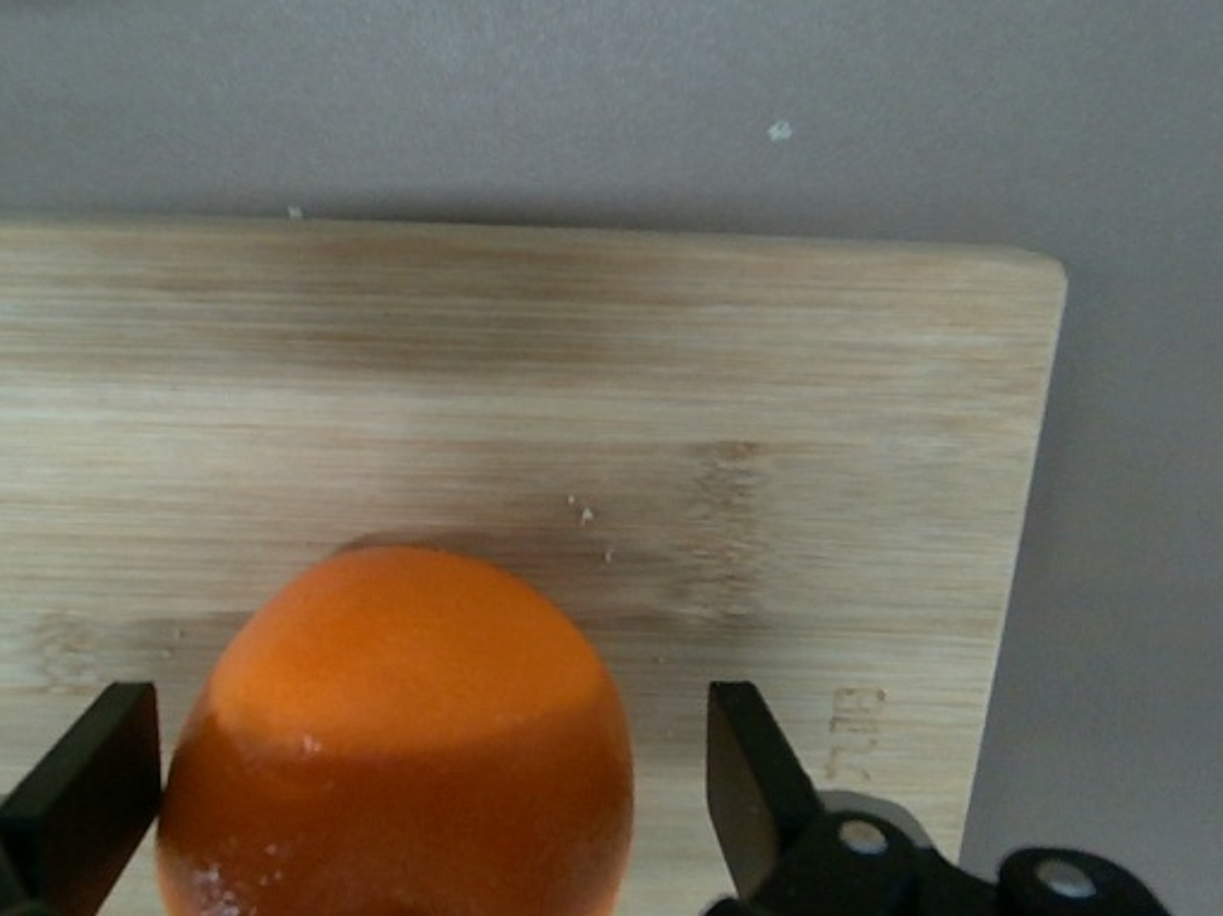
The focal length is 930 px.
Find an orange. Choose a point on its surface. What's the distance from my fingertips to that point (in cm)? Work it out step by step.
Where the fingertips would meet: pixel (436, 702), depth: about 16.4 cm
Orange: pixel (404, 746), depth: about 12.4 cm
Forward = object depth - fingertip depth = 12.4 - 16.4 = -4.0 cm
Right of the fingertips: about -0.2 cm
Down from the fingertips: about -0.9 cm
Straight-line distance = sqrt(forward^2 + right^2 + down^2) = sqrt((-4.0)^2 + (-0.2)^2 + (-0.9)^2) = 4.1 cm
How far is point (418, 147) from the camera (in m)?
0.17
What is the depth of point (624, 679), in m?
0.18
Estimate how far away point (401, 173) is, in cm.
16.6
